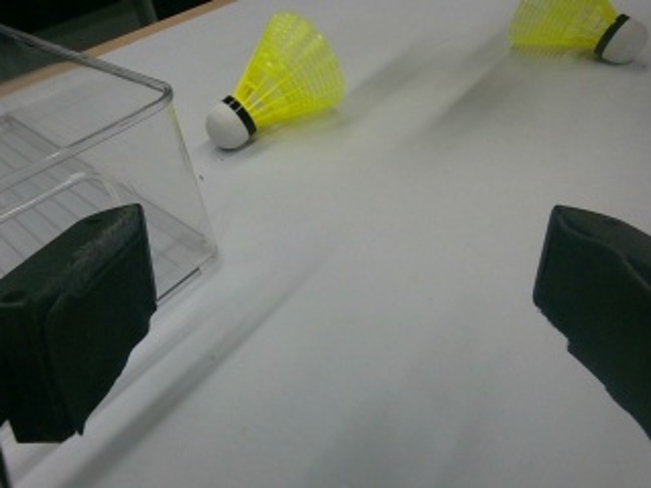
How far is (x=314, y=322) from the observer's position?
0.559 ft

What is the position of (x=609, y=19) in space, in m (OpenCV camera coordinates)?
(0.190, -0.151, 0.298)

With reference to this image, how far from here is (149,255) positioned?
0.09 meters

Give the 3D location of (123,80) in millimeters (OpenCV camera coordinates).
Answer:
(-76, -61, 162)

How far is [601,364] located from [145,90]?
15.7 cm

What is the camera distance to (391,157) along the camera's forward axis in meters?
0.25

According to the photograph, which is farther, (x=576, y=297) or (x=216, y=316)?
(x=216, y=316)

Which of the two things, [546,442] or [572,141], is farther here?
[572,141]

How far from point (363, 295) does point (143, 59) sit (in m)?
0.33

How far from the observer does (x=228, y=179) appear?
0.24 meters

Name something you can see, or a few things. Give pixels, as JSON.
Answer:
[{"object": "clear plastic tray", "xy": [37, 153]}]

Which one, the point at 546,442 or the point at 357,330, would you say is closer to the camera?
the point at 546,442

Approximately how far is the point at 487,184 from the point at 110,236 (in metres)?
0.19

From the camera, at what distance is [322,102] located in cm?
27.9

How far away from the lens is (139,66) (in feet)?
1.25

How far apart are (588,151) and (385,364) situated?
0.17m

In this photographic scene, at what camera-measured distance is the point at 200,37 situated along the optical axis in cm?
42.4

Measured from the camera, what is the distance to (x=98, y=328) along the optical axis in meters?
0.07
